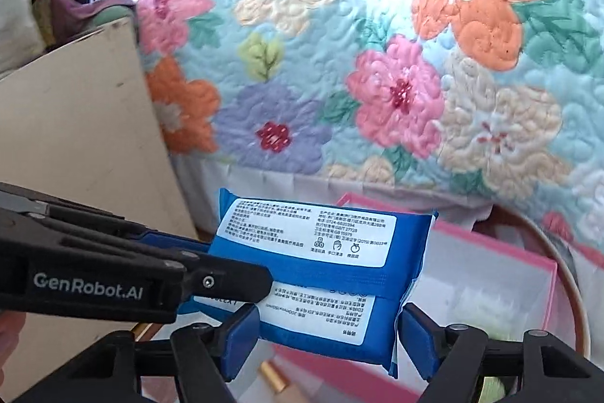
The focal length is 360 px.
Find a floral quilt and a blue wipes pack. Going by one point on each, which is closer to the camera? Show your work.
Floral quilt: pixel (522, 52), depth ≈ 24.5 cm
Blue wipes pack: pixel (344, 268), depth ≈ 13.6 cm
Comparison: 13.6 < 24.5
Closer to the camera: blue wipes pack
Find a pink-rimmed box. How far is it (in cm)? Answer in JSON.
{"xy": [465, 264], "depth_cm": 43.2}
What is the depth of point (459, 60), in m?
0.296
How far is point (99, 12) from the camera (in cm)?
37.7
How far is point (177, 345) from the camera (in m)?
0.083
